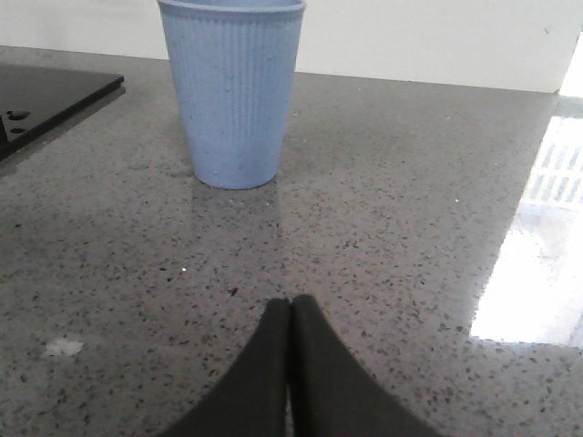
(1) Please report the up or down distance, in the wrist camera image, between the gripper's pointing line and the light blue ribbed cup near <231, 47>. Answer in millimetres. Digits only. Count up as positive.
Solution: 68
(2) what's the forward distance to the light blue ribbed cup near <231, 47> from the fingertips along the approach axis
Answer in millimetres. Digits only.
Solution: 137
(3) Does the light blue ribbed cup near <231, 47> lie on the left-hand or right-hand side of the gripper?
Solution: left
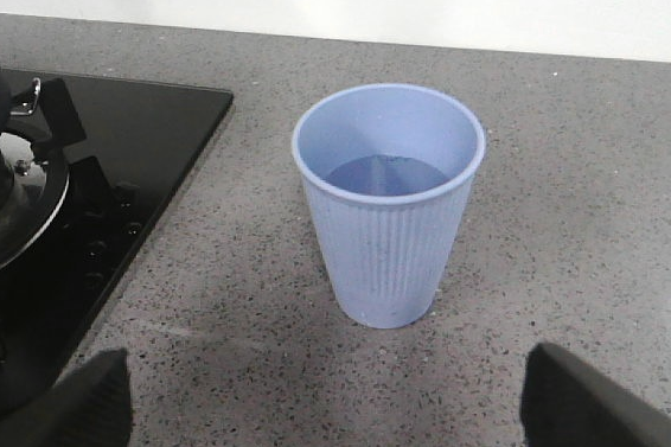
(4) Please report the up or down distance, in the wrist camera image, between the gripper's pointing line and the light blue ribbed plastic cup near <389, 154>. Answer in millimetres. Digits only. Use signs: + is up.
Solution: 6
(5) what's the forward distance to the light blue ribbed plastic cup near <389, 154> from the fingertips along the approach axis
Answer in millimetres. Digits only.
Solution: 181
(6) Does the light blue ribbed plastic cup near <389, 154> lie on the left-hand or right-hand side of the gripper?
Solution: right
